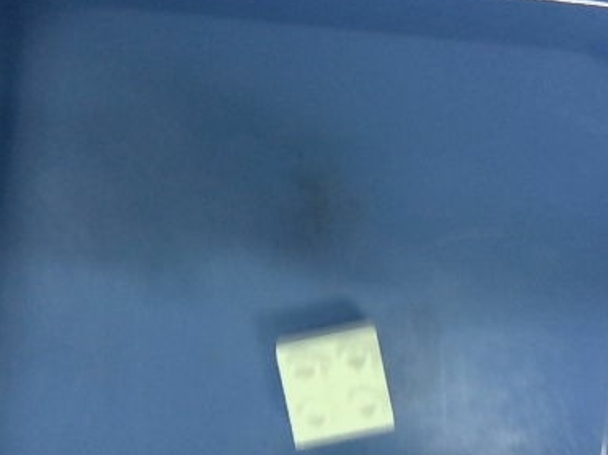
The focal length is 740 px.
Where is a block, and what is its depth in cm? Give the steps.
Position in the image: (336, 383)
Edges: (324, 334), (346, 439)
Apparent span = √((346 − 324)² + (439 − 334)²) = 107 px
Actual span ≈ 3.3 cm
Depth = focal length × actual span ÷ apparent span = 740 × 3.3 ÷ 107 = 22.8 cm
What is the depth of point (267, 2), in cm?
24.1
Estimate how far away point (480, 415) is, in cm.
25.2
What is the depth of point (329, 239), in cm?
24.6
